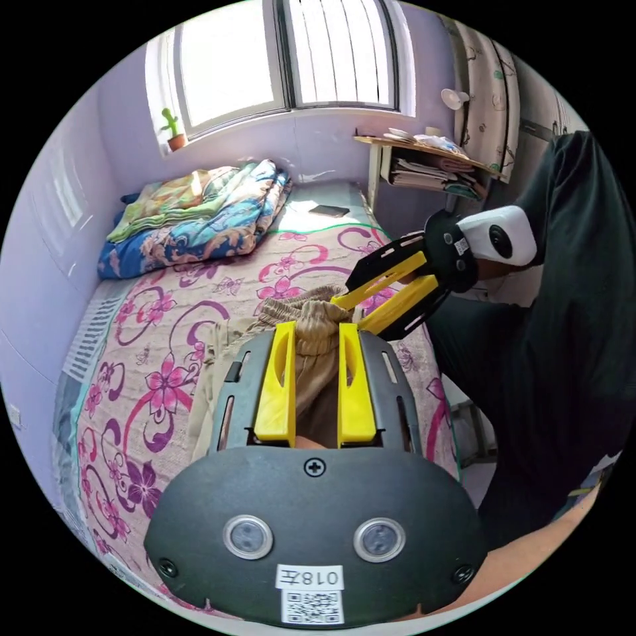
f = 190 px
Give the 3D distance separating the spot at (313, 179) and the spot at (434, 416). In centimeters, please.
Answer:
The distance is about 124.3 centimeters.
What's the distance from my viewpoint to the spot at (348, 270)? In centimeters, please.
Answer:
Depth: 48.9 centimeters.
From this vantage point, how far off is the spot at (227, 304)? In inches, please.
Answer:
Roughly 18.1 inches from the viewpoint.
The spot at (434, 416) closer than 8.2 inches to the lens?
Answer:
No.
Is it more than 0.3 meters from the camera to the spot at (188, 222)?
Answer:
Yes.
